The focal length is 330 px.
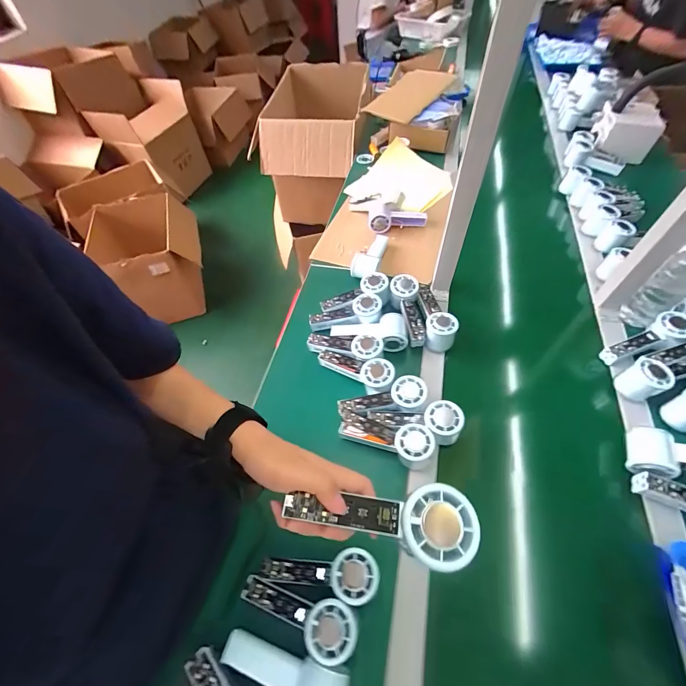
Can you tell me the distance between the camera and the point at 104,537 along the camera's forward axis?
23.8cm

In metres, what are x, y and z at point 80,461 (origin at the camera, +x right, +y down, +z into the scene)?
(-0.167, 0.075, 0.207)

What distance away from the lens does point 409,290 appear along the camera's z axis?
2.191 feet

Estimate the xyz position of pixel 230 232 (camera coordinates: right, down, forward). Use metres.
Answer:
(-0.665, -0.655, 1.930)

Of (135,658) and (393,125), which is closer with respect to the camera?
(135,658)

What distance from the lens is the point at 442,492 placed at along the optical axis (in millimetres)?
261

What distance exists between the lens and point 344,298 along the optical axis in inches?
27.07

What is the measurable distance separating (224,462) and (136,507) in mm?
78

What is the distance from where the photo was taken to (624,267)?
63.5 centimetres

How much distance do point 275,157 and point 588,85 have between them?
1041 mm

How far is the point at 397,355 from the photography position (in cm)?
65.8

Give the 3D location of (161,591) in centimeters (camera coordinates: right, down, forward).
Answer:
(-22.0, 30.1, 39.4)

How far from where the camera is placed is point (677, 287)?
1.896ft

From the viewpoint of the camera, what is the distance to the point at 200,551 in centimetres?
42.0

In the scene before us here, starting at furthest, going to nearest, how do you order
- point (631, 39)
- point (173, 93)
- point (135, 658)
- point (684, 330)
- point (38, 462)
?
point (173, 93), point (631, 39), point (684, 330), point (135, 658), point (38, 462)

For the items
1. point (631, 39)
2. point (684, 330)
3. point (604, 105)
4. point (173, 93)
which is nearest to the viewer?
point (684, 330)

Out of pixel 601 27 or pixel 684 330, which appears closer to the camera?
pixel 684 330

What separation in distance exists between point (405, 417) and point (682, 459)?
38.8cm

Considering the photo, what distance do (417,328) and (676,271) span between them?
45.2cm

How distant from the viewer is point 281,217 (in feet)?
4.64

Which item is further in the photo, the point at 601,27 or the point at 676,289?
the point at 601,27

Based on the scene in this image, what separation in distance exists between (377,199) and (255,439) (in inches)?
30.23

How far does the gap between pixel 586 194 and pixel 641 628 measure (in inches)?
35.84
